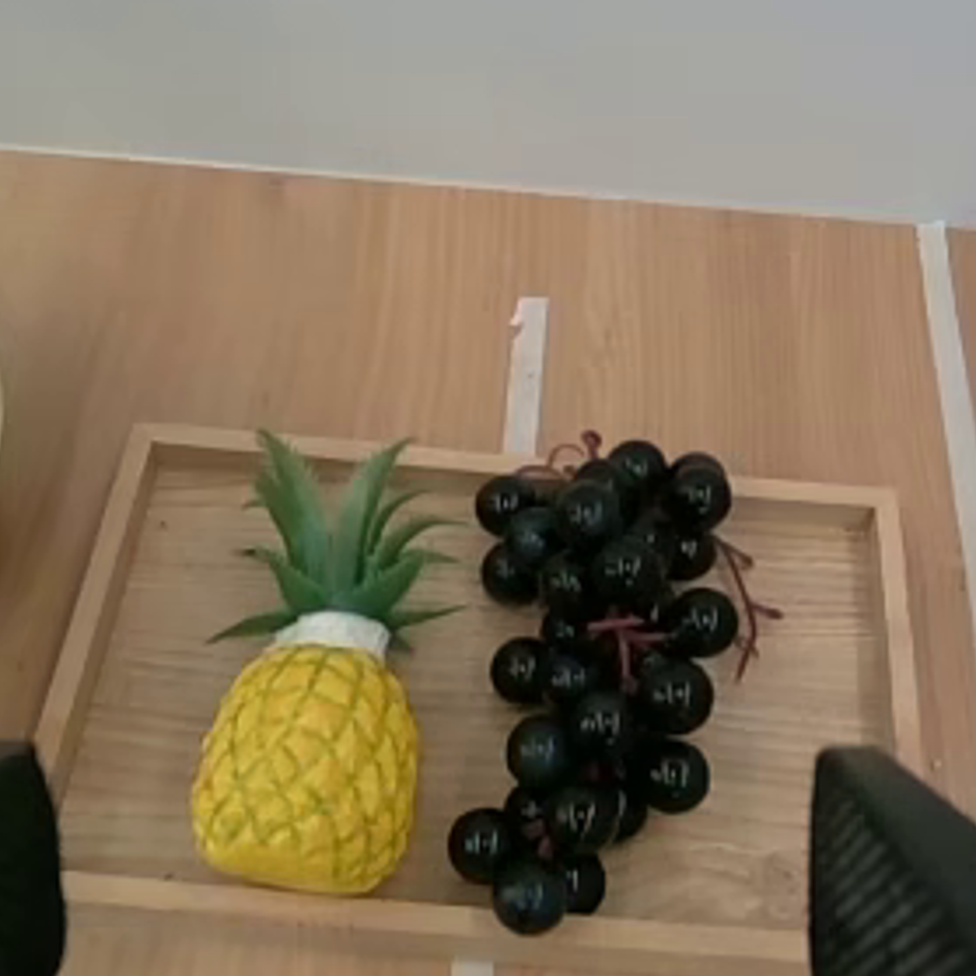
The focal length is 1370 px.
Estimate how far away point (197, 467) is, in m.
0.465
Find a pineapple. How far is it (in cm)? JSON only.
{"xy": [302, 806], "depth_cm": 34.5}
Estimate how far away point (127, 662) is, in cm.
42.4
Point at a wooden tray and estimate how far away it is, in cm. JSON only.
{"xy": [704, 893], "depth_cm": 39.4}
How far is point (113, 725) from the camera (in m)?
0.412
